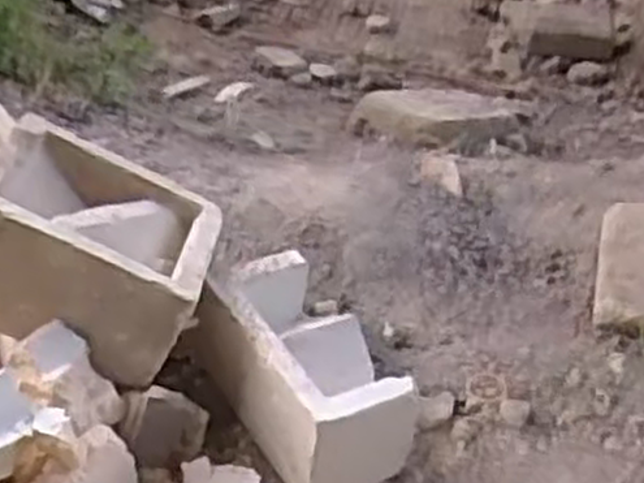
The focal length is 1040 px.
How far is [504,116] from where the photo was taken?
65.31 inches

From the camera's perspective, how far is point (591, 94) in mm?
1856

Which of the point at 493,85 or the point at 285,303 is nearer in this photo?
the point at 285,303

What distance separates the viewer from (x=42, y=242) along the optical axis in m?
0.794

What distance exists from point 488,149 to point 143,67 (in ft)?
2.054

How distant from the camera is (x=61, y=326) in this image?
81.0 centimetres

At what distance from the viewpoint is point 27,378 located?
2.562ft

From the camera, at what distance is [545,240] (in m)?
1.143

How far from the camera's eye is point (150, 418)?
2.682 ft

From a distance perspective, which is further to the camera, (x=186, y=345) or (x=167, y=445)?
(x=186, y=345)

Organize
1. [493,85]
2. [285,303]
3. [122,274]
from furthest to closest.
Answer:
[493,85] > [285,303] > [122,274]

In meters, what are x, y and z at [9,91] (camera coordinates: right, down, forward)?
(-0.367, -0.176, 1.253)

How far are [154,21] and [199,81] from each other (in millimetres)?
264

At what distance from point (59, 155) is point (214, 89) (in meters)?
0.864

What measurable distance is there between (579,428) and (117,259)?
0.422 m

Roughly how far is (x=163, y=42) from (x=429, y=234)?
94.5 centimetres

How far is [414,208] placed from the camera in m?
1.182

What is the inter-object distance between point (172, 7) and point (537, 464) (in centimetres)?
141.0

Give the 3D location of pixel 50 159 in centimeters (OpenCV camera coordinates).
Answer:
(-23.6, -7.1, 92.1)

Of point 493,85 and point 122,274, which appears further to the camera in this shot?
point 493,85

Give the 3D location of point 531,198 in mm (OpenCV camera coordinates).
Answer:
(255, -52, 1247)

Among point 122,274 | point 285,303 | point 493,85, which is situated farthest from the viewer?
point 493,85

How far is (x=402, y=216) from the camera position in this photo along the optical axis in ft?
3.818
